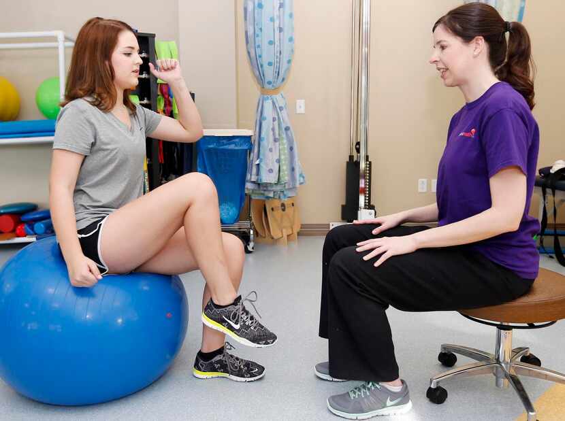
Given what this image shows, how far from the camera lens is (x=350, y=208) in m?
4.30

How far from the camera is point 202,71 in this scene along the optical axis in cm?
406

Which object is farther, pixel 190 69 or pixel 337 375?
pixel 190 69

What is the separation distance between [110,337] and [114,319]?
0.17 ft

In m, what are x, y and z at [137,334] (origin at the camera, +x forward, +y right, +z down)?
(1.60, -0.43, 0.37)

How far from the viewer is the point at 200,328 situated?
7.66ft

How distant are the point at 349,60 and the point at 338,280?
3132mm

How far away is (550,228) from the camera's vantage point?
13.6 feet

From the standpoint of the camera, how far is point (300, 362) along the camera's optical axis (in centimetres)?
201

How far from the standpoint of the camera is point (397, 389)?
161 cm

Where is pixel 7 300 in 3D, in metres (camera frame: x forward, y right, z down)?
(1.56, -0.79, 0.26)

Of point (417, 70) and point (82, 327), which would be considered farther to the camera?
point (417, 70)

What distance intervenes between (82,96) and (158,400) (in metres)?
1.00

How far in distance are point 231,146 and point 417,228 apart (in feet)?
6.79

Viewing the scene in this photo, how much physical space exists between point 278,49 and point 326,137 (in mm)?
867

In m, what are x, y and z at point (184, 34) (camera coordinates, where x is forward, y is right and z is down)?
(4.02, -0.73, -1.31)

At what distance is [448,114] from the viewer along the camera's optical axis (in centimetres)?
438

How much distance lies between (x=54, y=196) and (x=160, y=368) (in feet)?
2.06

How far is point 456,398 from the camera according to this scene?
5.67 feet

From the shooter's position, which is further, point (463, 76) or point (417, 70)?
point (417, 70)

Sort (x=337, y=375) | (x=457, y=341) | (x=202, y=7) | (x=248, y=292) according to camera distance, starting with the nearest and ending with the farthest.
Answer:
(x=337, y=375), (x=457, y=341), (x=248, y=292), (x=202, y=7)

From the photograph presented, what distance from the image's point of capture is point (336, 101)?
4352mm

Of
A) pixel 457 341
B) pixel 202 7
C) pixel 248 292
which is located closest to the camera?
pixel 457 341
